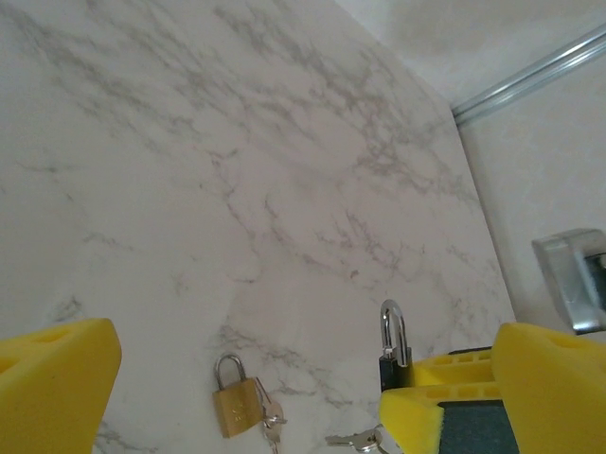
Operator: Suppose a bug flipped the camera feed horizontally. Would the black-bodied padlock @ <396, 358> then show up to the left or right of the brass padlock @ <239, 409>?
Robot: left
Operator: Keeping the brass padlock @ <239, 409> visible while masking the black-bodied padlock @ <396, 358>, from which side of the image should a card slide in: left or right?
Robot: right
